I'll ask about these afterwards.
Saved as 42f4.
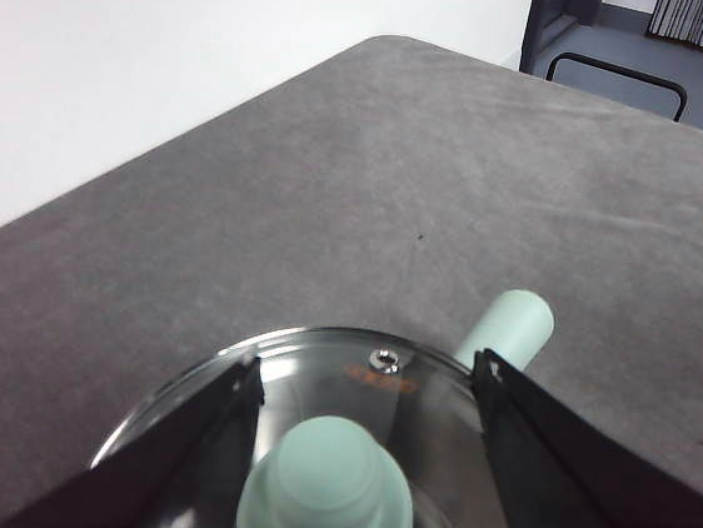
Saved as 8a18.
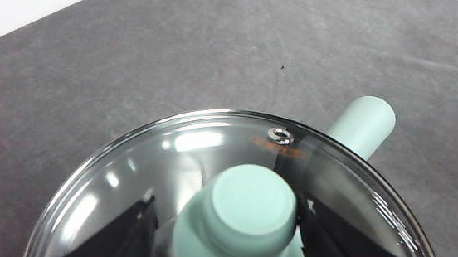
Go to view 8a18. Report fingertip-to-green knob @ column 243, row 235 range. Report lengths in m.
Roughly 0.015 meters.

